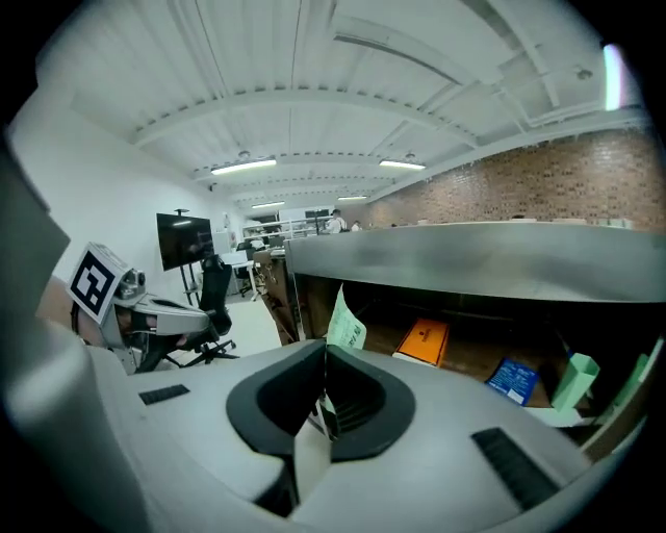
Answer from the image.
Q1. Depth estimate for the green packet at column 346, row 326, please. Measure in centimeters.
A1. 11.8 cm.

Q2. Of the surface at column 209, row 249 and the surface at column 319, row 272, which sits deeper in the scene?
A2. The surface at column 209, row 249.

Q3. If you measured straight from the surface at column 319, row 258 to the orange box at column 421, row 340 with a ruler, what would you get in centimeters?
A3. 27.2 cm.

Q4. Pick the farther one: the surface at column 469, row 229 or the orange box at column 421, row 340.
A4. The orange box at column 421, row 340.

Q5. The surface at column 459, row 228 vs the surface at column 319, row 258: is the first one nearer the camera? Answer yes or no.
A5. Yes.

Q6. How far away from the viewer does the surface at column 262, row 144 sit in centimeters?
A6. 225.7 cm.

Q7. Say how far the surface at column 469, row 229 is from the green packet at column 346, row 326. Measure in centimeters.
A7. 15.8 cm.

